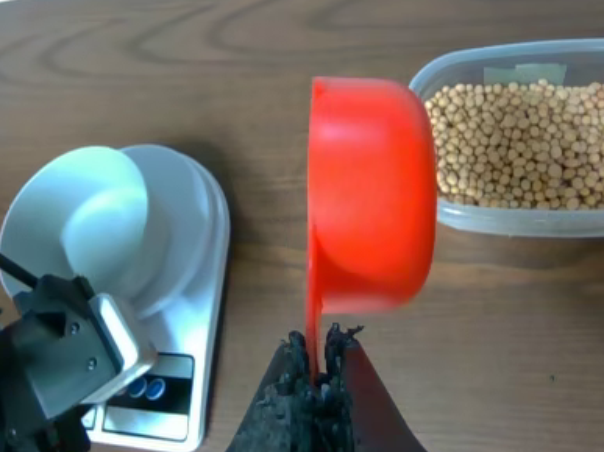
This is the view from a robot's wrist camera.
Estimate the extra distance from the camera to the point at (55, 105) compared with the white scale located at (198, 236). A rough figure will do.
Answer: How much farther the point at (55, 105) is than the white scale located at (198, 236) from the camera: 15 centimeters.
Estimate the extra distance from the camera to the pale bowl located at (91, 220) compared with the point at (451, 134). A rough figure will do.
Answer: How much farther the pale bowl located at (91, 220) is than the point at (451, 134) from the camera: 8 centimeters.
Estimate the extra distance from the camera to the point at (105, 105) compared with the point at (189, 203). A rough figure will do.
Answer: How much farther the point at (105, 105) is than the point at (189, 203) from the camera: 12 centimeters.
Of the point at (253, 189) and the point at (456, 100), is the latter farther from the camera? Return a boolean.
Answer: False
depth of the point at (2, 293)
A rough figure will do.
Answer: From the viewpoint of this photo, the point at (2, 293) is 44 centimeters away.
